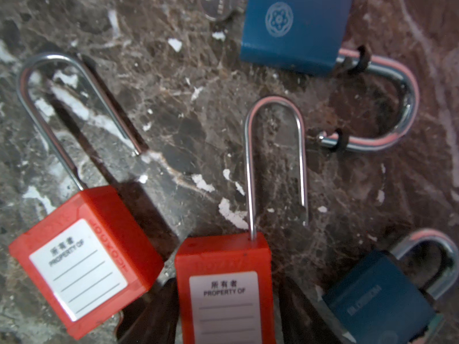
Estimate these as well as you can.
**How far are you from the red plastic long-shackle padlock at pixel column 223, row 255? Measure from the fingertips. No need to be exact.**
3 cm

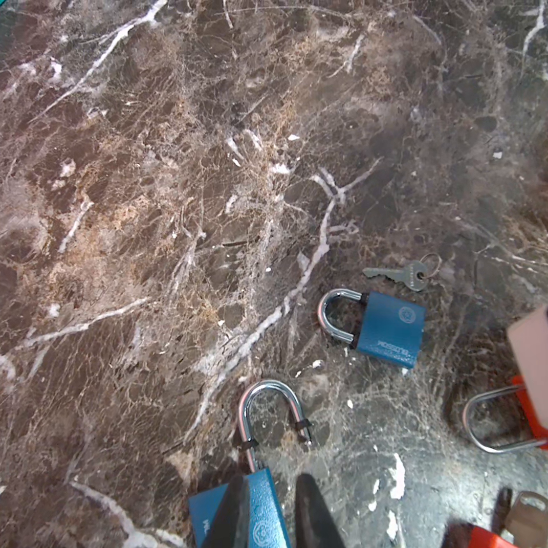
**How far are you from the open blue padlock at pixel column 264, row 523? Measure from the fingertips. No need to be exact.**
9 cm

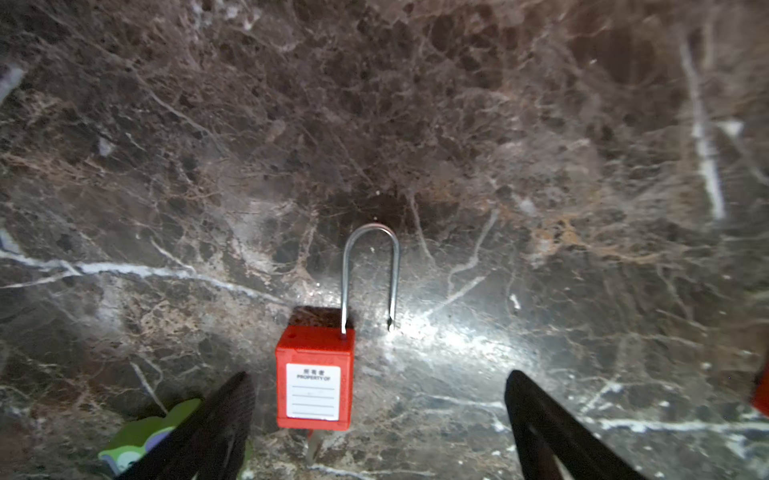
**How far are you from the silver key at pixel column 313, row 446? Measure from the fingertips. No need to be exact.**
12 cm

